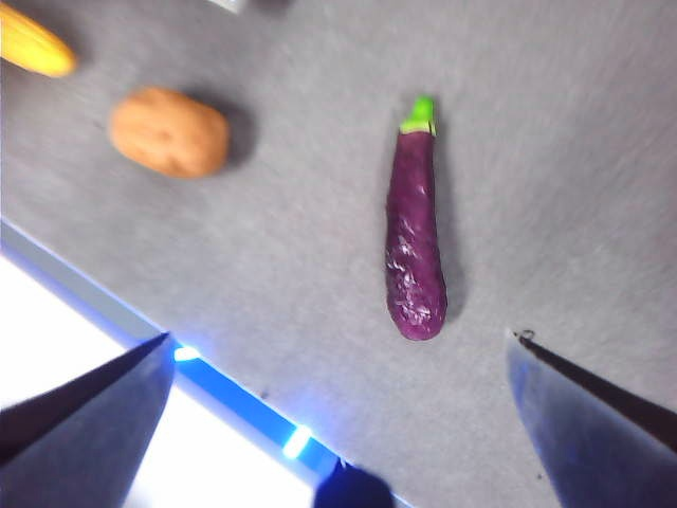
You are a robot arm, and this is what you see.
If this image had been mistakenly mirrored left-to-right, on which side of the potato would the eggplant appear, left or right? left
Would the eggplant survive a crop that discards everything to the left of the gripper? yes
If the potato were pushed a little toward the right edge of the frame, would it get farther from the centre? no
